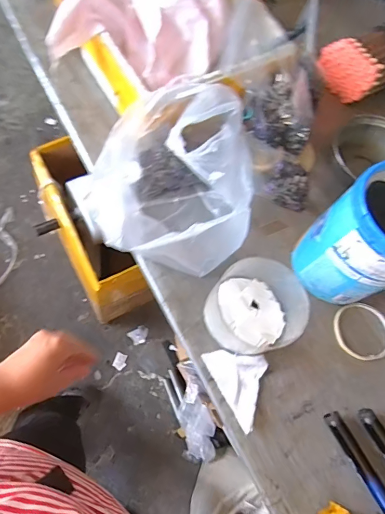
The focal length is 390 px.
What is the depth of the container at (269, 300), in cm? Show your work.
Endpoints: (203, 307), (310, 306)
Actual size ~ 14.1 cm
Size in pixels = sqrt((310 - 203)**2 + (307 - 306)**2) = 107 px
Depth = focal length * actual size / size in pixels = 390 * 14.1 / 107 = 51.4 cm
